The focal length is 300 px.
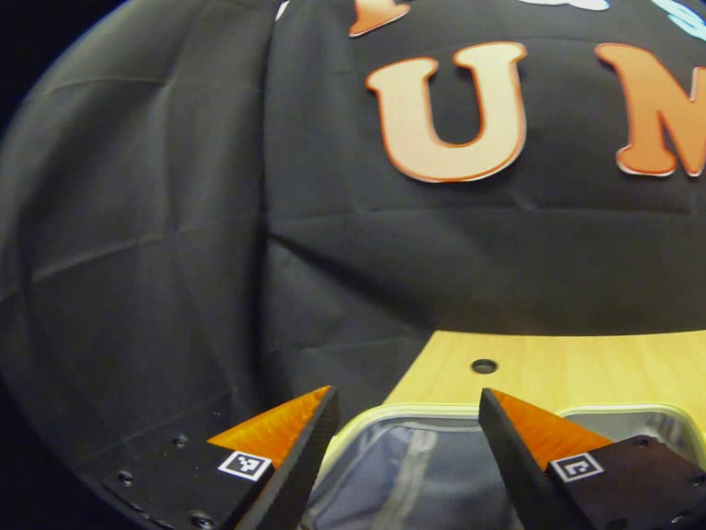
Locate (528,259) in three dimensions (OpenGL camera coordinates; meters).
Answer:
(0.326, 0.012, -0.479)

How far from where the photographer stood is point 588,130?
0.333 meters

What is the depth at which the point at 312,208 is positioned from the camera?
26.47 inches

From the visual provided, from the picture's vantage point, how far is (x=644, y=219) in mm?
328

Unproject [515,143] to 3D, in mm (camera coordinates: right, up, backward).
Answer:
(271, 244, -412)

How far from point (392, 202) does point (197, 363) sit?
553 millimetres

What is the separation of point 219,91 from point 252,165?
0.811 feet

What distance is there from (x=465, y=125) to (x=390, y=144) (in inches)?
5.98

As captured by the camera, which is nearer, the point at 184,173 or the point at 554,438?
the point at 554,438

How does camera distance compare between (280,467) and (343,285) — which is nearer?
(280,467)

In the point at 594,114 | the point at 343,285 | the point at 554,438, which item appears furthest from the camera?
the point at 343,285

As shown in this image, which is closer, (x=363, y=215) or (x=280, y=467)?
(x=280, y=467)

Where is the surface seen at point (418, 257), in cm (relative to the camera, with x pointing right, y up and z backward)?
(13.2, 1.7, -58.6)

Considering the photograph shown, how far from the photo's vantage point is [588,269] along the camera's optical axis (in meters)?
0.423

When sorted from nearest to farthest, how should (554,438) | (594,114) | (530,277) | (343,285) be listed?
1. (554,438)
2. (594,114)
3. (530,277)
4. (343,285)

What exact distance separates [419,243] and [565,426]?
51.9 centimetres

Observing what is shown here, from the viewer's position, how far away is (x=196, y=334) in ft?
1.750

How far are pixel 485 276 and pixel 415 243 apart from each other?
159mm

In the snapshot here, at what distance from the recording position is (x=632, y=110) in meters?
0.264

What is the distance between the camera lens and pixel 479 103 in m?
0.417

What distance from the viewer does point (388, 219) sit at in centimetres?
58.7

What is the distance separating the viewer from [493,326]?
55.4 centimetres

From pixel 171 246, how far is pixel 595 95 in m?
0.852
